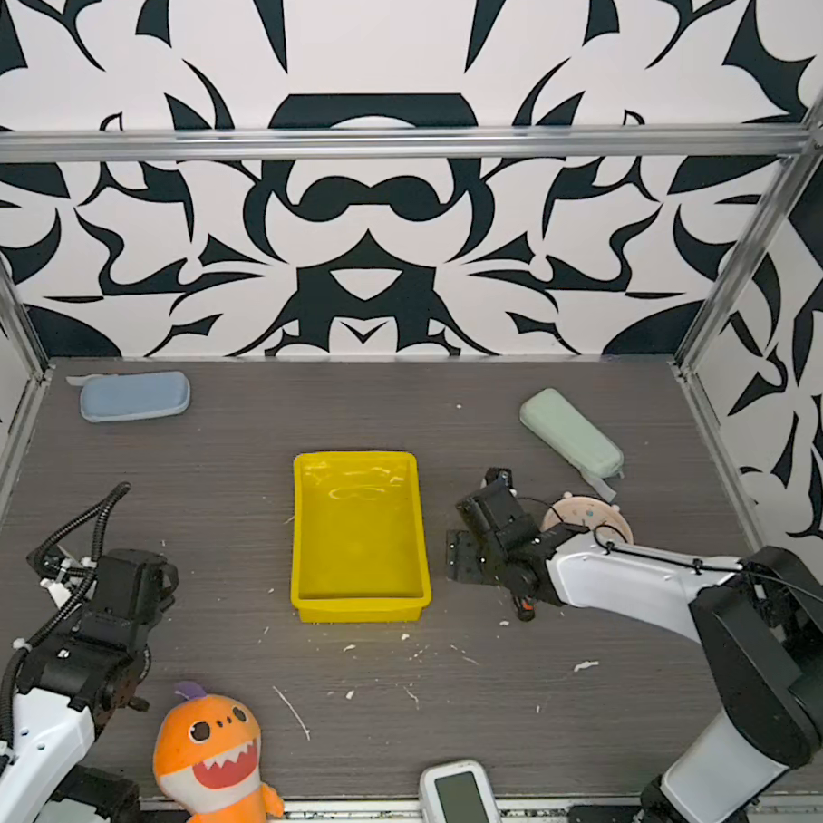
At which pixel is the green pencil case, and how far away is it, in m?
(587, 450), 1.085 m
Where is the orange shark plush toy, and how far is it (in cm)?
(207, 753), 73.5 cm
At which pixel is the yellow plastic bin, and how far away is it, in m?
(359, 551), 1.004 m
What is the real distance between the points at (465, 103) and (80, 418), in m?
0.761
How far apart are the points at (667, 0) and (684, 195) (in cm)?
29.1
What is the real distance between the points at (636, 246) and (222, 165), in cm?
66.7
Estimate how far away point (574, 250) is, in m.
1.123
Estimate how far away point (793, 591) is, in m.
0.494
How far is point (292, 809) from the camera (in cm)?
78.4
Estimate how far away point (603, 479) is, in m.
1.043
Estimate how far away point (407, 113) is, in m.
0.942
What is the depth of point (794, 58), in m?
0.890
